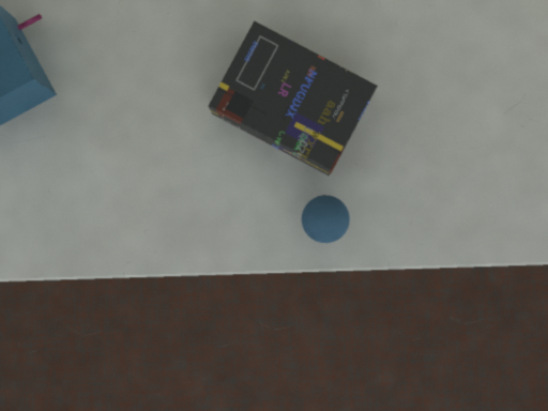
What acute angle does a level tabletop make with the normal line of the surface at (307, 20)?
90 deg
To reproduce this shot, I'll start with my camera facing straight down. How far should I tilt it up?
3 deg
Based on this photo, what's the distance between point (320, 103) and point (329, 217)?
4 in
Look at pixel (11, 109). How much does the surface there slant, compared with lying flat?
90 deg
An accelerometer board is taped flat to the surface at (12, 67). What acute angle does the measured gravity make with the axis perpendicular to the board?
0 deg
